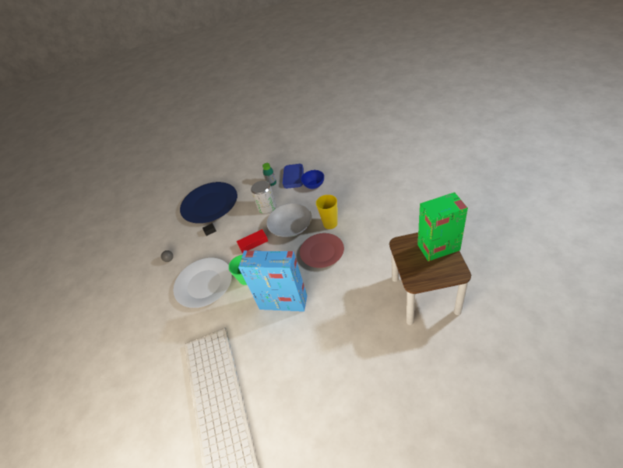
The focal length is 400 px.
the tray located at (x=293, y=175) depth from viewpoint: 1.66m
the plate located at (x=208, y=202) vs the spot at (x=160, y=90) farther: the spot at (x=160, y=90)
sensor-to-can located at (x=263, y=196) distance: 1.47m
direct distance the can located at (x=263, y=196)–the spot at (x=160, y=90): 1.38m
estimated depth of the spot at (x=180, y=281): 1.36m
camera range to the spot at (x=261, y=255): 1.10m
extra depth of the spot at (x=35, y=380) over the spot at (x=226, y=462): 0.26m
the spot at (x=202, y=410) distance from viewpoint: 1.05m
